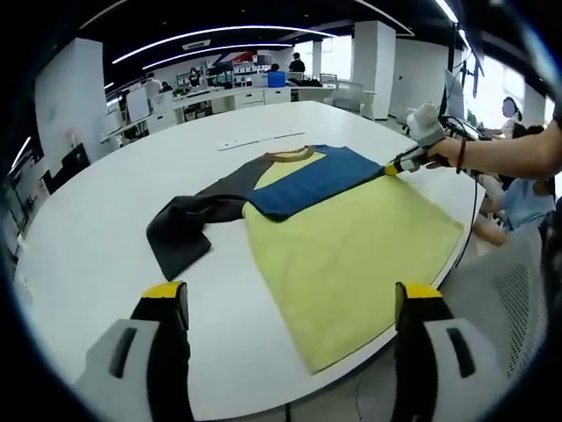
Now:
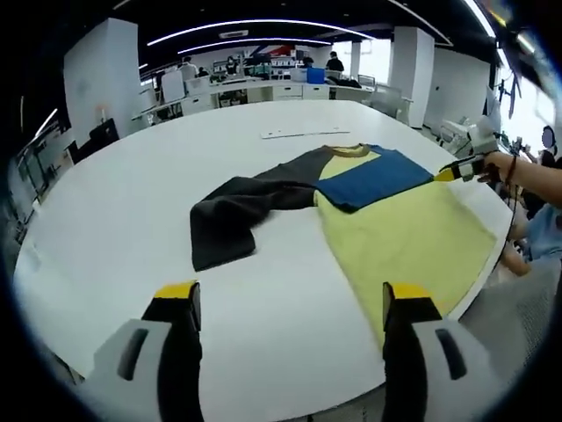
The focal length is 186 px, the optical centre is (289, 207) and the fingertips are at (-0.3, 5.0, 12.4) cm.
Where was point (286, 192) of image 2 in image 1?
[219, 206]
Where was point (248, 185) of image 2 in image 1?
[187, 203]
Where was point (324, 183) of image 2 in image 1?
[257, 193]
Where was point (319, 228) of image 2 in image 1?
[247, 240]
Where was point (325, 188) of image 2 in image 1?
[256, 199]
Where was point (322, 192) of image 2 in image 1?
[253, 203]
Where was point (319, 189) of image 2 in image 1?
[249, 200]
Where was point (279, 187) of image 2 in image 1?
[213, 202]
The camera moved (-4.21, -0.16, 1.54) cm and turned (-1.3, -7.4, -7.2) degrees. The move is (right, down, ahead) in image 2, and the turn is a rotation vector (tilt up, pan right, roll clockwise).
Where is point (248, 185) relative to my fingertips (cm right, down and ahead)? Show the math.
In image 1: (187, 203)
Lens distortion: too large to triangulate
Depth by eye ≈ 29.9 cm
Right of the camera = (x - centre x) * depth / focal length = (248 - 289) * 29.9 / 186 = -6.6 cm
Down from the camera = (y - centre y) * depth / focal length = (185 - 207) * 29.9 / 186 = -3.5 cm
Offset = (right, down, depth) - fingertips = (-6.6, -3.5, 29.9) - (-0.3, 5.0, 12.4) = (-6.3, -8.5, 17.5) cm
Between the fingers? no
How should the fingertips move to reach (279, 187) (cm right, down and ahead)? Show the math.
In image 1: (213, 202)
Lens distortion: too large to triangulate
Depth by eye ≈ 30.6 cm
Right of the camera = (x - centre x) * depth / focal length = (279 - 289) * 30.6 / 186 = -1.6 cm
Down from the camera = (y - centre y) * depth / focal length = (187 - 207) * 30.6 / 186 = -3.3 cm
Offset = (right, down, depth) - fingertips = (-1.6, -3.3, 30.6) - (-0.3, 5.0, 12.4) = (-1.3, -8.3, 18.2) cm
Between the fingers? no
